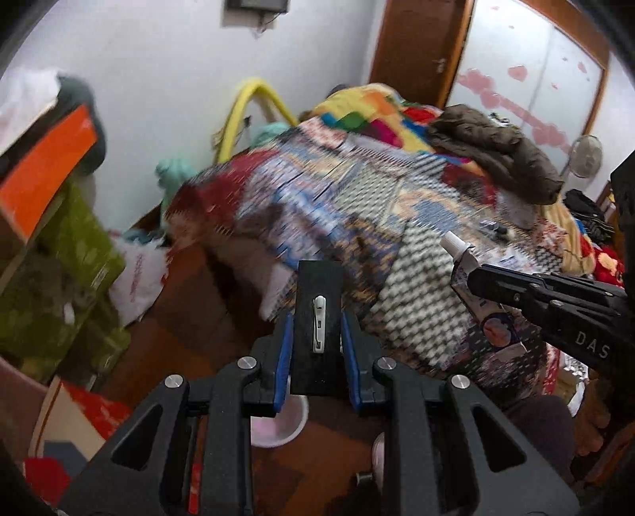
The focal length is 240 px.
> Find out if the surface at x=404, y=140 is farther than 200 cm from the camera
No
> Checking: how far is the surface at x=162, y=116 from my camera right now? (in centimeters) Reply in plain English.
From the viewpoint of this photo, the surface at x=162, y=116 is 74.6 cm away.
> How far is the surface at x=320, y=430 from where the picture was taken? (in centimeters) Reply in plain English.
The surface at x=320, y=430 lies at roughly 57.9 cm from the camera.
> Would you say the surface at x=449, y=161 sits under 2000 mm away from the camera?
Yes
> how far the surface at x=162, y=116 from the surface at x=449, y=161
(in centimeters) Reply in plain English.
Straight-line distance, the surface at x=162, y=116 to the surface at x=449, y=161: 111.7 cm.
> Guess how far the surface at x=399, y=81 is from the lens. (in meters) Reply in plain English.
In camera coordinates, the surface at x=399, y=81 has a depth of 2.230 m.
